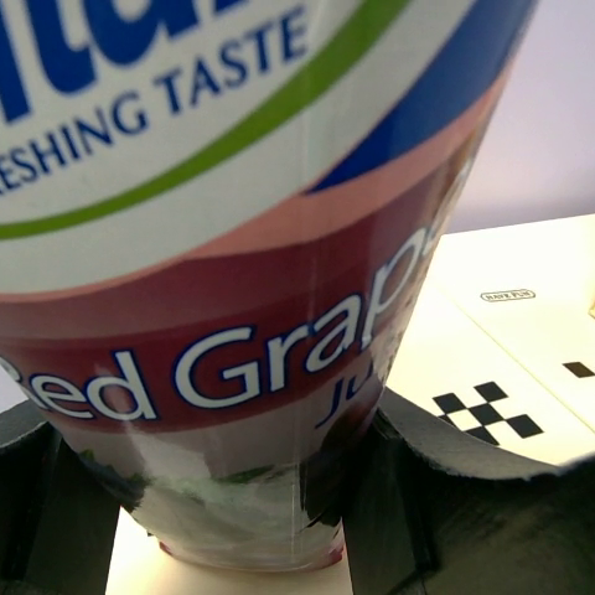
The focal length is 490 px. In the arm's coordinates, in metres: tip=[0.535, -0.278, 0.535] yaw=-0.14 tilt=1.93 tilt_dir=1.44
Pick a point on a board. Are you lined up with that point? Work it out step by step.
Board: pixel (481, 360)
Going straight down, the gripper lands at: (237, 522)
Gap right in the picture ~ 0.132 m
Gap up in the picture ~ 0.099 m
Picture right, in the arm's axes = (cos(yaw), sin(yaw)) = (cos(-0.14), sin(-0.14)) = (0.990, -0.140)
Picture up, in the arm's axes = (-sin(yaw), cos(yaw)) = (0.140, 0.990)
Move = gap right * picture right + gap up * picture up = 0.132 * (0.990, -0.140) + 0.099 * (0.140, 0.990) = (0.145, 0.080) m
Goal = tip + move = (0.535, -0.278) + (0.145, 0.080) = (0.680, -0.198) m
Distance to move = sqrt(0.145**2 + 0.080**2) = 0.166 m
Lined up (within 0.02 m)? 0.166 >= 0.02, so no
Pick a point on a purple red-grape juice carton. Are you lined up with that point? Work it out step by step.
Purple red-grape juice carton: pixel (210, 248)
Going straight down, the gripper lands at: (237, 522)
Gap right in the picture ~ 0.002 m
Gap up in the picture ~ -0.077 m, ignoring height (the point only appears above the landing spot because of the viewpoint)
Picture right, in the arm's axes = (cos(yaw), sin(yaw)) = (cos(-0.14), sin(-0.14)) = (0.990, -0.140)
Picture up, in the arm's axes = (-sin(yaw), cos(yaw)) = (0.140, 0.990)
Move = gap right * picture right + gap up * picture up = 0.002 * (0.990, -0.140) + (-0.077) * (0.140, 0.990) = (-0.009, -0.077) m
Goal = tip + move = (0.535, -0.278) + (-0.009, -0.077) = (0.526, -0.355) m
Distance to move = sqrt((-0.009)**2 + (-0.077)**2) = 0.078 m
Lined up (within 0.02 m)? 0.078 >= 0.02, so no
